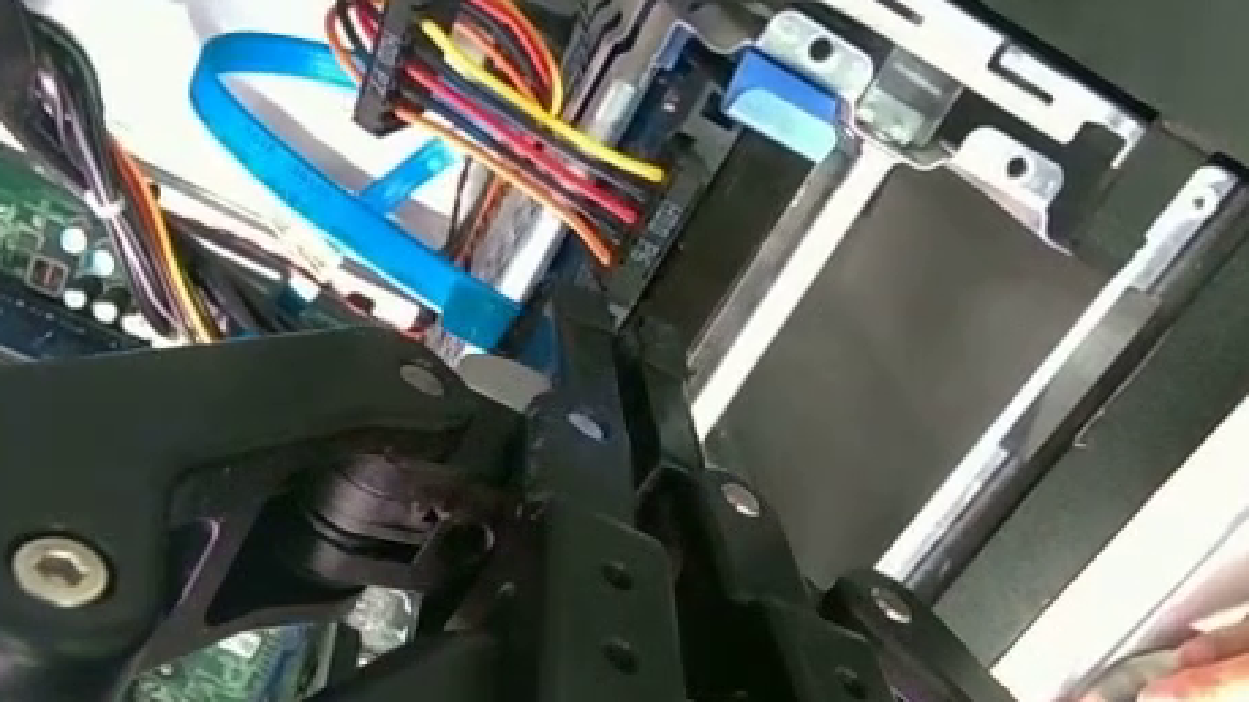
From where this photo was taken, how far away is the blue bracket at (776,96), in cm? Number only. 15.3
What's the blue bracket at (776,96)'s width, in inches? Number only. 0.4
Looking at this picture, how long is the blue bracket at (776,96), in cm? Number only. 1.8
